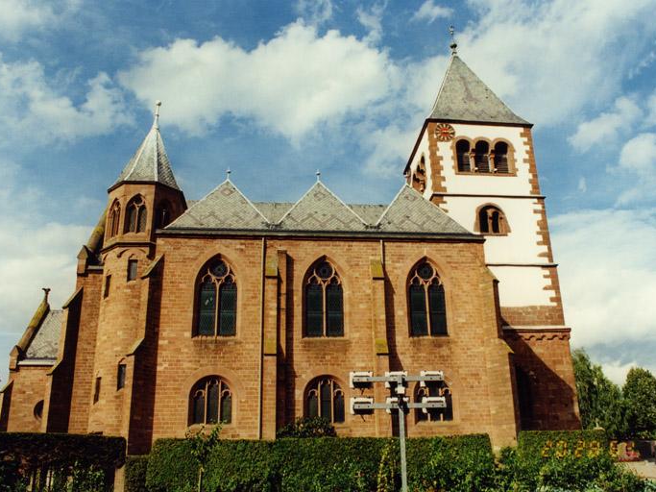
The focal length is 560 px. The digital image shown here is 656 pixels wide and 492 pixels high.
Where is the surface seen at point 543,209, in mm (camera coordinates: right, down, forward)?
(12314, -2061, 31928)

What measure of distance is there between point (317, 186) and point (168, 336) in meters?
11.3

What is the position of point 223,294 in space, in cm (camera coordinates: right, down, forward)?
(-476, 221, 2569)

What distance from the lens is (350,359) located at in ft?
81.8

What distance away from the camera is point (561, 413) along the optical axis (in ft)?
89.9

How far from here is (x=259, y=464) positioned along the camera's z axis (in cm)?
1969

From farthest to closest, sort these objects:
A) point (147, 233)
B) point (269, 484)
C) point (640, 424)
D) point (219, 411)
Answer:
point (640, 424)
point (147, 233)
point (219, 411)
point (269, 484)

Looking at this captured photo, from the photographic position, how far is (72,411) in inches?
1052

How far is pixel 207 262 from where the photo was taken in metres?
26.0

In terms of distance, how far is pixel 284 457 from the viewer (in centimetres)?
2010

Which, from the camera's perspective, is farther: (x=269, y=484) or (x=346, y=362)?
(x=346, y=362)

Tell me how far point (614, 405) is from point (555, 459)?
42693mm

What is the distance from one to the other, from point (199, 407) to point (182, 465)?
3.33 meters

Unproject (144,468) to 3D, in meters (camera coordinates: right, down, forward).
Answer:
(-6.87, 8.33, 21.18)

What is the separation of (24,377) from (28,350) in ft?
5.73

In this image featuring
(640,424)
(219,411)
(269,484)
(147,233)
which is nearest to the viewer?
(269,484)

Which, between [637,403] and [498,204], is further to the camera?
[637,403]

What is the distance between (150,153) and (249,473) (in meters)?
18.4

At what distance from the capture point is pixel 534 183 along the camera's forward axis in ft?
107

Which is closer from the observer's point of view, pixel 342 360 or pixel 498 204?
pixel 342 360

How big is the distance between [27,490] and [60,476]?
1007 mm

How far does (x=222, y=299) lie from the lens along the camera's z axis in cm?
2558

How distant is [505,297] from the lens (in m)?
29.4
